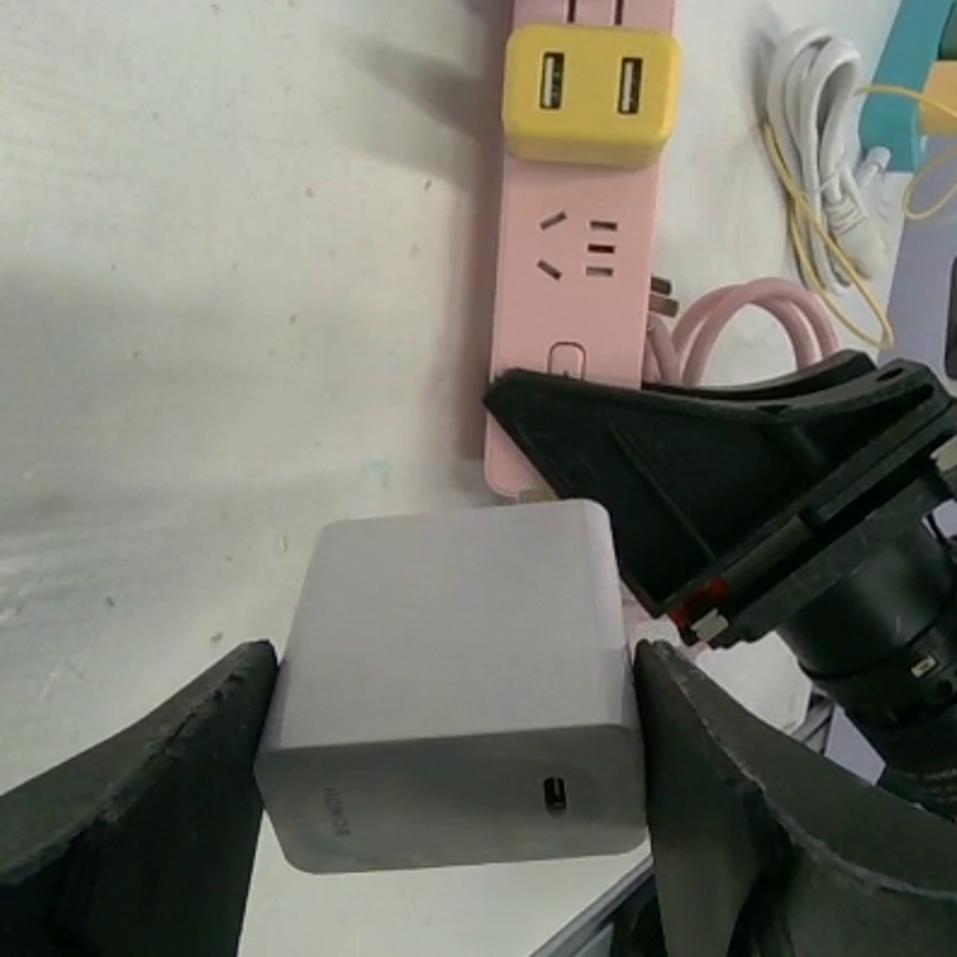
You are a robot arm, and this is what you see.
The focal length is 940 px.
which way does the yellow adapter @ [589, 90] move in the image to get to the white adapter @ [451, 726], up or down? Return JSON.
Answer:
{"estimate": "down"}
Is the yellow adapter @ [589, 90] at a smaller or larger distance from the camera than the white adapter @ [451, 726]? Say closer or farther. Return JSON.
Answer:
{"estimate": "farther"}
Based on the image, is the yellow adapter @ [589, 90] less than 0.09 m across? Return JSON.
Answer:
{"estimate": true}
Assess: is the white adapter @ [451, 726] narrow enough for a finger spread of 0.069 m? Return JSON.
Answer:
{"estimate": true}
